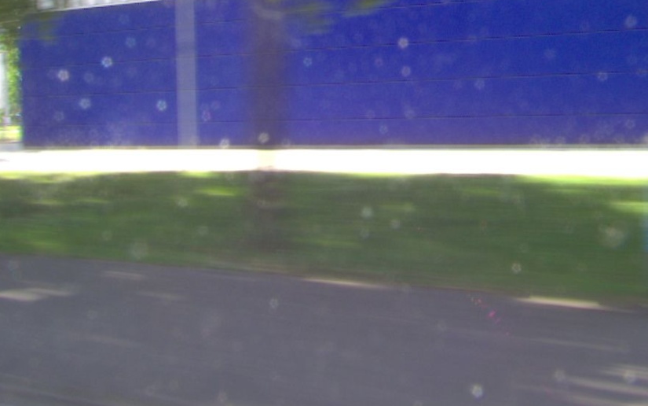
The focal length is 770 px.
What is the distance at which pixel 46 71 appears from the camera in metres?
28.2

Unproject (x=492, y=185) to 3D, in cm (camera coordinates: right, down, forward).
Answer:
(265, -27, 1206)

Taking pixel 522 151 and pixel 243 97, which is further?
pixel 243 97

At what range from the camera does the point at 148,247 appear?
351 inches

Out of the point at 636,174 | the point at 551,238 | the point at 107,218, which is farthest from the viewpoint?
the point at 636,174

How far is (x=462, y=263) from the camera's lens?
7363 mm

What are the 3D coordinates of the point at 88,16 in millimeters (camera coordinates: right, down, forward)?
(-8333, -6329, 27095)

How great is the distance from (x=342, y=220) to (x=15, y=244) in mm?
3981

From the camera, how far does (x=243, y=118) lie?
2458 centimetres

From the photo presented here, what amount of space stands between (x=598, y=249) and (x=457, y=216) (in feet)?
8.42

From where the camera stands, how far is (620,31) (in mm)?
19299

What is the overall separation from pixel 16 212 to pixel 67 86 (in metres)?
16.6

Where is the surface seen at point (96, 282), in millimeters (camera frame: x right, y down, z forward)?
(-2117, 698, 7299)

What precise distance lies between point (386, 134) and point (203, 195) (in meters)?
10.7

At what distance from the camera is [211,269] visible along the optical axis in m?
7.68

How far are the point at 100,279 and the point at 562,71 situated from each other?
15.7 meters

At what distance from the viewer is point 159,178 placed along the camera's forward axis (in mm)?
14765

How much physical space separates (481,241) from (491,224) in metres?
1.21

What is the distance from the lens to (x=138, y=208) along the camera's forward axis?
455 inches

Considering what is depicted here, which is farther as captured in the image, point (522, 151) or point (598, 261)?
point (522, 151)

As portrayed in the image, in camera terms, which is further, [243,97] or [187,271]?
[243,97]

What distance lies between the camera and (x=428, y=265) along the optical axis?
290 inches

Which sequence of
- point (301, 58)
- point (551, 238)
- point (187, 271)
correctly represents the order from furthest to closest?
point (301, 58), point (551, 238), point (187, 271)
